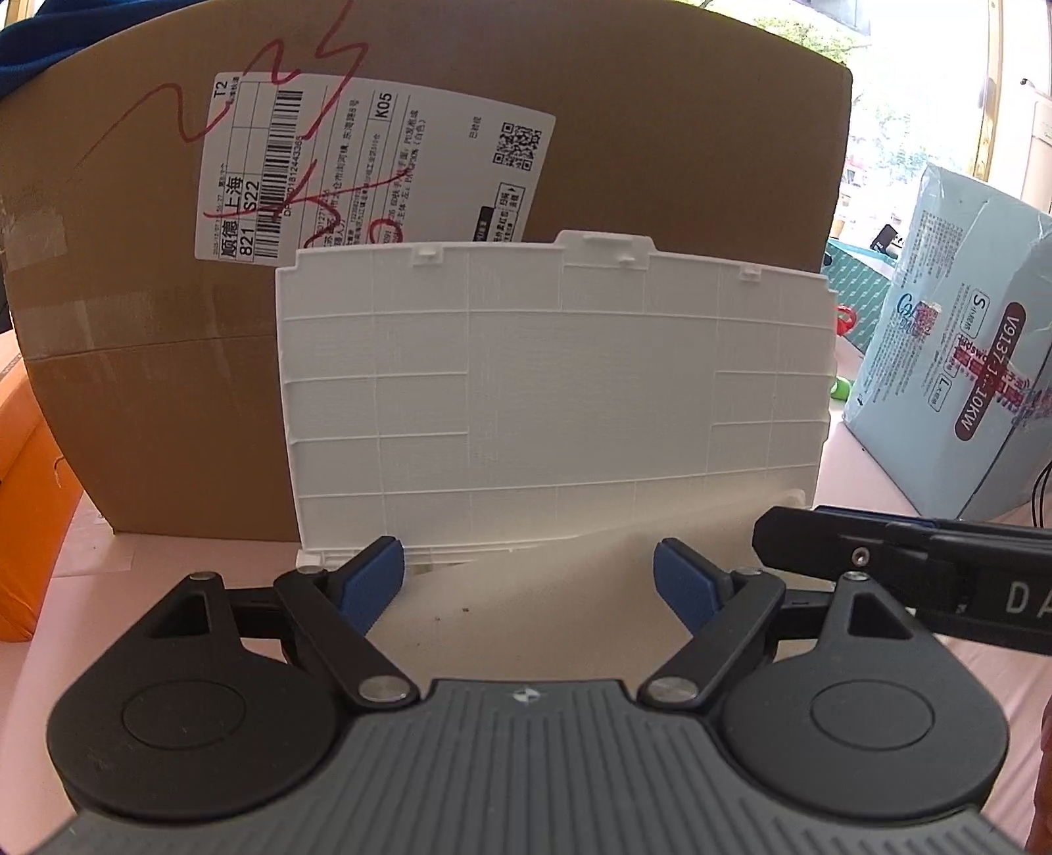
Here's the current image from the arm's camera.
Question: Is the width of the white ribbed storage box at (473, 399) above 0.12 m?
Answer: No.

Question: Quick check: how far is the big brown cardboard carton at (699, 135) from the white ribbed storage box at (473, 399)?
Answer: Around 0.134 m.

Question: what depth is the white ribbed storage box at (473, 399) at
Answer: Around 0.155 m.

